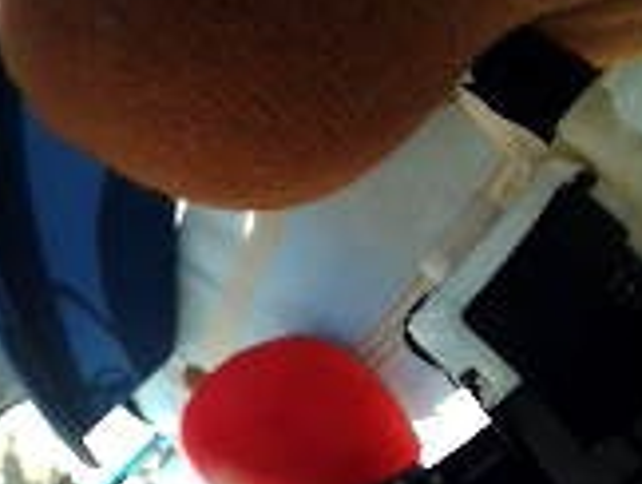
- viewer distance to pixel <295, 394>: 0.089 m
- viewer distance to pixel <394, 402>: 0.103 m
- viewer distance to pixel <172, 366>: 0.216 m
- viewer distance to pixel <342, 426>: 0.085 m
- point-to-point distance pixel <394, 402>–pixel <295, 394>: 0.040 m
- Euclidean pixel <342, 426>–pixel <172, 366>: 0.186 m
